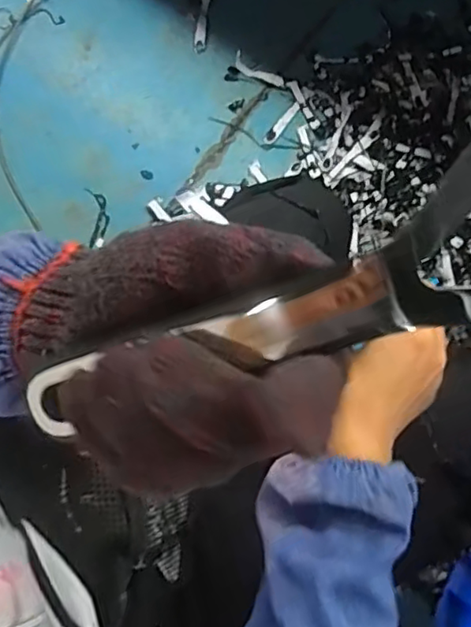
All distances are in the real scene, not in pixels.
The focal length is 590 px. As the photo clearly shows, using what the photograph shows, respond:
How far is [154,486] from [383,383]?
0.685ft

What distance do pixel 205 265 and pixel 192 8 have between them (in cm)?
125.3

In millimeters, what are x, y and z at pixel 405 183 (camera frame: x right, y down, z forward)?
(339, -257, 1114)

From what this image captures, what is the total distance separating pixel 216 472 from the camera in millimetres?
215

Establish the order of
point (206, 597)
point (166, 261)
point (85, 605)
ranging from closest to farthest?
point (166, 261) < point (85, 605) < point (206, 597)

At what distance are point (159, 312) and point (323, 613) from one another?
0.700 feet

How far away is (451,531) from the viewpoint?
0.53 metres

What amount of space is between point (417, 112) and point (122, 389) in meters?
1.11

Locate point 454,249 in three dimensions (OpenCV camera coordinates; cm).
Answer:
(41.6, -12.2, 107.4)

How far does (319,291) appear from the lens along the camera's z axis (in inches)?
8.41

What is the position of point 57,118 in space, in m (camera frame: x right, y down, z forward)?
(-0.374, -0.420, 1.258)

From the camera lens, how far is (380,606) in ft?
1.23

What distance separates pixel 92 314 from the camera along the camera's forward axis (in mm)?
243

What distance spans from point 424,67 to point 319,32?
0.26 metres

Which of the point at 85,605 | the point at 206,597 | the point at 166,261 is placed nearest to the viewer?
the point at 166,261

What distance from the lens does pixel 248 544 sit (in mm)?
502

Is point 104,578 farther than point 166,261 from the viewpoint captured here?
Yes

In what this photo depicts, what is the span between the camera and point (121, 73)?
1271 millimetres

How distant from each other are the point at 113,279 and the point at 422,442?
35.5 cm

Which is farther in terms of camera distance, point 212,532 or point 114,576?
point 212,532

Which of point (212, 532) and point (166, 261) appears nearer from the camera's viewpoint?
point (166, 261)

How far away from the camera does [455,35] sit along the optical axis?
119.3 cm

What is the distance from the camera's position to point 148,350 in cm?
21.0
